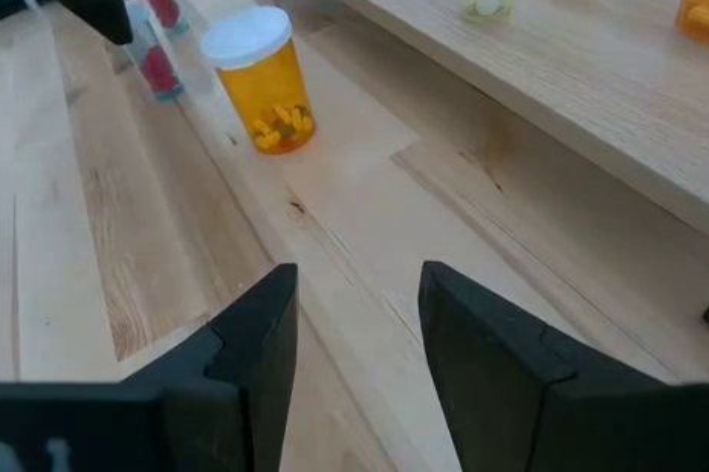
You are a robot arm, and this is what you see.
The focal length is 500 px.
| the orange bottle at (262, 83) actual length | 7.9 cm |
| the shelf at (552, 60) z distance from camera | 20.2 cm |
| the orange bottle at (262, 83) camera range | 24.5 cm |
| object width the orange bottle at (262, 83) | 4.0 cm |
